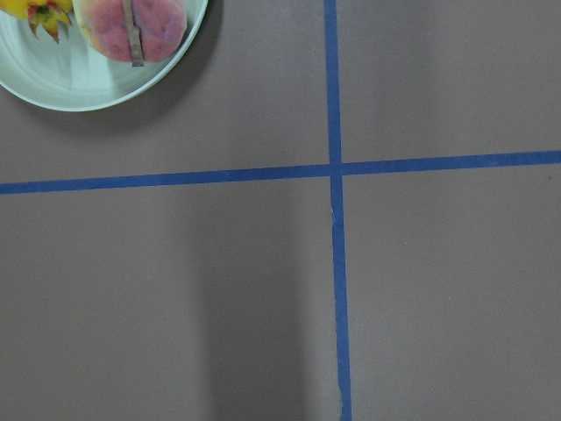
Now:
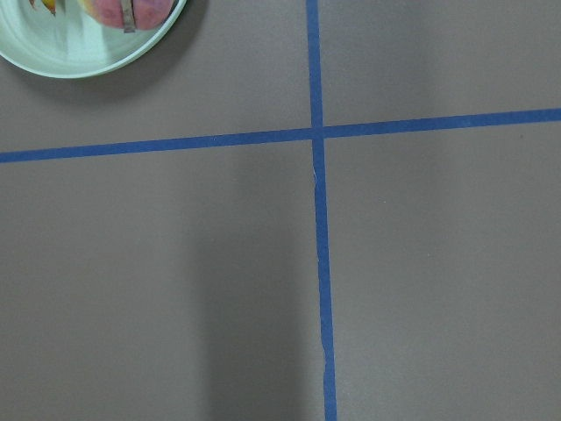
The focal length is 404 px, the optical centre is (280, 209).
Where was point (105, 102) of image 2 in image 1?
[112, 132]
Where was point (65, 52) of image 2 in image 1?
[69, 79]
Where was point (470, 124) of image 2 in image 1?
[494, 163]
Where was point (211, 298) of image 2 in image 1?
[225, 337]
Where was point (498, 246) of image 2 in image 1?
[519, 289]
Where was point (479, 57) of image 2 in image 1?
[505, 93]
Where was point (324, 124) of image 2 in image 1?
[343, 160]
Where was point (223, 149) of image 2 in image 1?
[236, 184]
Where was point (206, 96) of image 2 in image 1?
[219, 129]
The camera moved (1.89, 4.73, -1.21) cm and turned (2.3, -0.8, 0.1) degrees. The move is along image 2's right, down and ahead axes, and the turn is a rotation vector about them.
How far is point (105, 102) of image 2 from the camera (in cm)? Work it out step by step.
Match in image 1: (112, 132)
Lens distortion: small
Without the rotation = (112, 132) rotated by (-2.3, 0.8, -0.1) degrees = (120, 149)
Parallax in y = 149 - 102 = 47 px
Pixels from centre = 149 - 209 = -60 px
Depth = (focal length * move down - pixels from centre * move ahead) / parallax = (404 * 4.73 - (-60) * (-1.21)) / 47 = (1910.92 - 72.6) / 47 = 1838.32 / 47 = 39.1 cm
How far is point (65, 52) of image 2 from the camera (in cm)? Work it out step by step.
Match in image 1: (69, 79)
Lens distortion: small
Without the rotation = (69, 79) rotated by (-2.3, 0.8, -0.1) degrees = (78, 98)
Parallax in y = 98 - 52 = 46 px
Pixels from centre = 98 - 209 = -111 px
Depth = (focal length * move down - pixels from centre * move ahead) / parallax = (404 * 4.73 - (-111) * (-1.21)) / 46 = (1910.92 - 134.31) / 46 = 1776.61 / 46 = 38.6 cm
